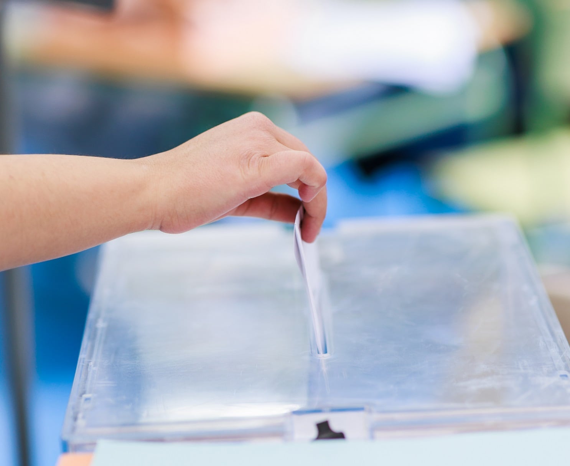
Prompt: Let me know the depth of the white ballot paper at (310,281). Use cm. Roughly is fine. Say it as you would aloud.
Response: seventy-three centimetres

